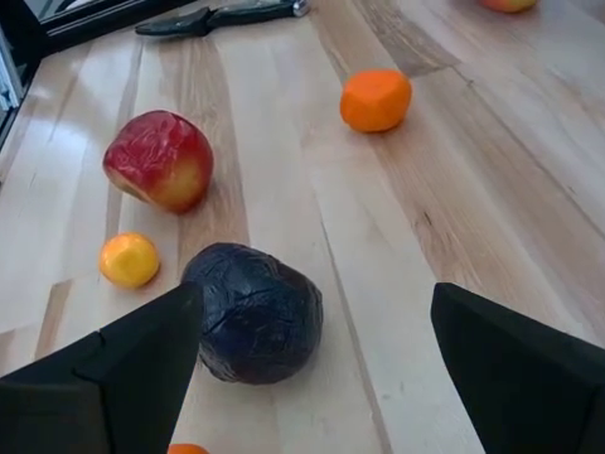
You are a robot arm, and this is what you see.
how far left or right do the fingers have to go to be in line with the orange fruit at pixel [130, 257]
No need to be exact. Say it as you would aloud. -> Left by ninety-three millimetres
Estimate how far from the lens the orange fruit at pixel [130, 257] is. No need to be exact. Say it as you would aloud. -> Two hundred twenty-four millimetres
